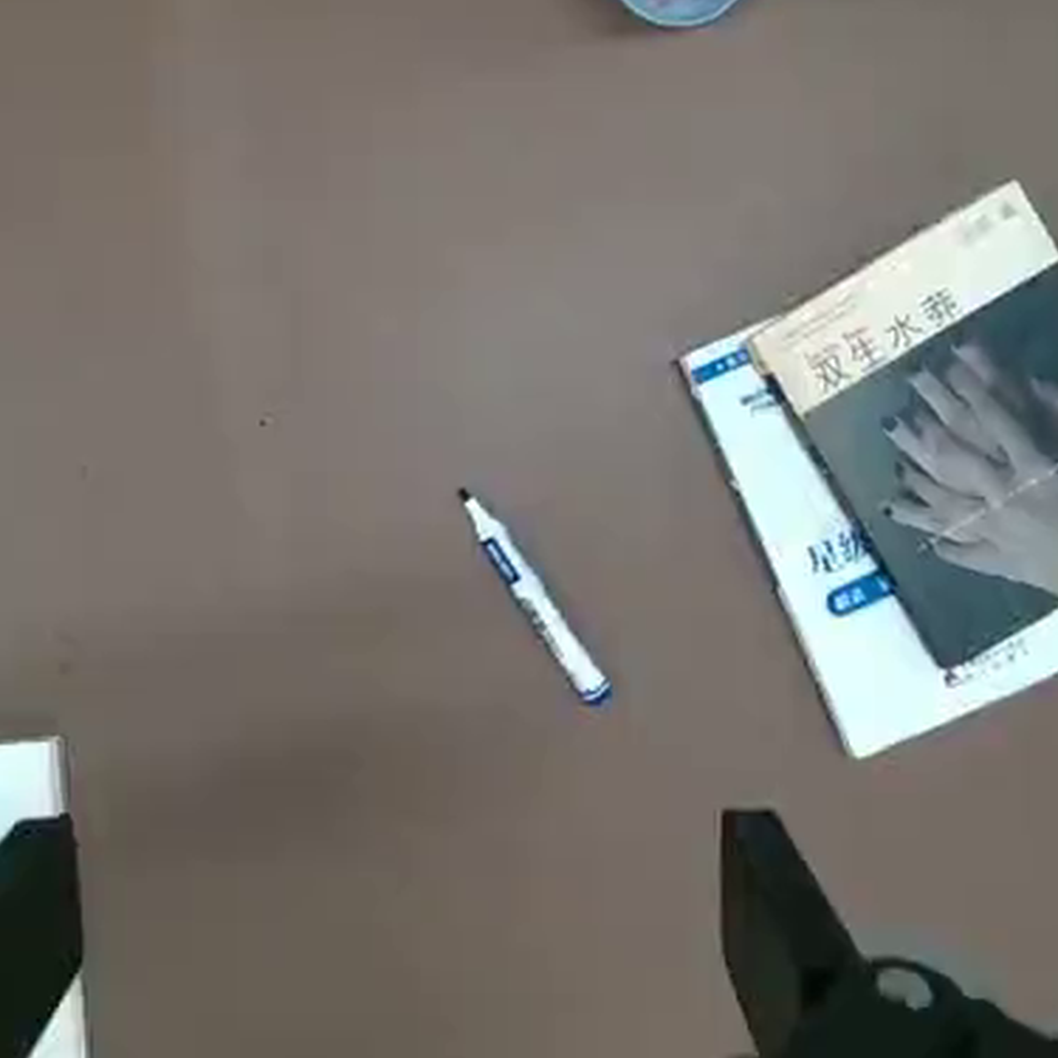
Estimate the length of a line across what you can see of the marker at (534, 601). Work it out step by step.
Actual span ≈ 13.8 cm
Opposite edges: (460, 489), (601, 700)
Span in the image = √((601 - 460)² + (700 - 489)²) = 254 px
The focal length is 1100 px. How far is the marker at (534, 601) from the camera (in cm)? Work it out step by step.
Depth = focal length × actual span / span in the image = 1100 × 13.8 / 254 = 59.8 cm
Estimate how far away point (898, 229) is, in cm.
60.9
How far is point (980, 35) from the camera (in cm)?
61.3
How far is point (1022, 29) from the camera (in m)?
0.613
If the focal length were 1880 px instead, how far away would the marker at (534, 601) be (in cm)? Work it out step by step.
Depth = focal length × actual span / span in the image = 1880 × 13.8 / 254 = 102.1 cm
